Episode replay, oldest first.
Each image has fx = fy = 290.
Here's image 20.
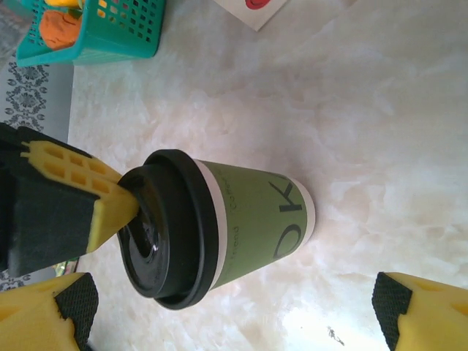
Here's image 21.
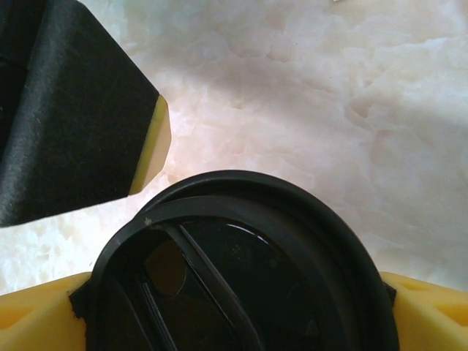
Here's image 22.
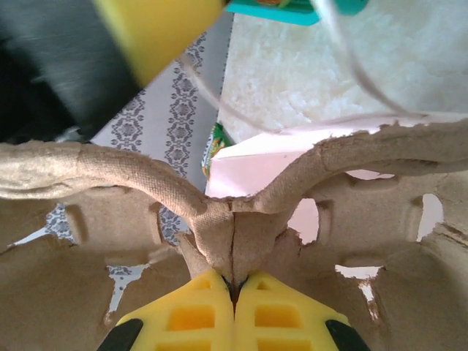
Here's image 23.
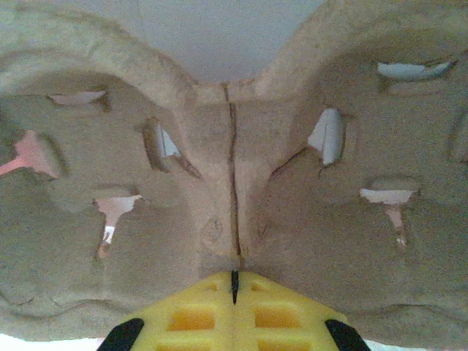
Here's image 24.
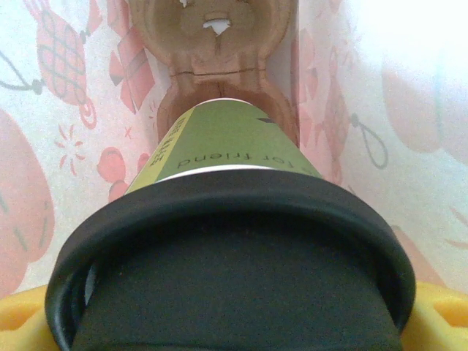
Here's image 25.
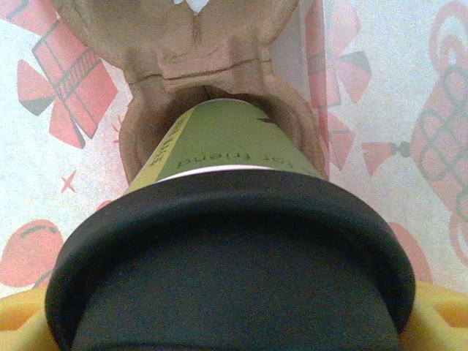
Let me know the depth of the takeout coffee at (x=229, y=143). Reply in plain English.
I'd estimate 84 mm.

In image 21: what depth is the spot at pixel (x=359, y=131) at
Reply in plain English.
Close to 180 mm.

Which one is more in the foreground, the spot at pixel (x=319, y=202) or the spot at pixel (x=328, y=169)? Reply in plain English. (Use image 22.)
I'd say the spot at pixel (x=328, y=169).

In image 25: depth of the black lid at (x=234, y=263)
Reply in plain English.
56 mm from the camera.

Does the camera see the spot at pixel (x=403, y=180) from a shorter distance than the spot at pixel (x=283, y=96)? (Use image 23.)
no

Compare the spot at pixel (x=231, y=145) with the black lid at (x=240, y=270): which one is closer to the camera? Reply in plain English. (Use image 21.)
Looks like the black lid at (x=240, y=270).

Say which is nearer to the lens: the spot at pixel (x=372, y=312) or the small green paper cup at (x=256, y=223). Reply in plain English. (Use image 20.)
The small green paper cup at (x=256, y=223) is nearer the lens.

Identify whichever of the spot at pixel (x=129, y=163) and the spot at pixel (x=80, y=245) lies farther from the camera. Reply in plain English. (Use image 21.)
The farther one is the spot at pixel (x=80, y=245).

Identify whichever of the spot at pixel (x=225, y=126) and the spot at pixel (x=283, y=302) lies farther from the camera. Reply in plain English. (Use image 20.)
That's the spot at pixel (x=225, y=126).

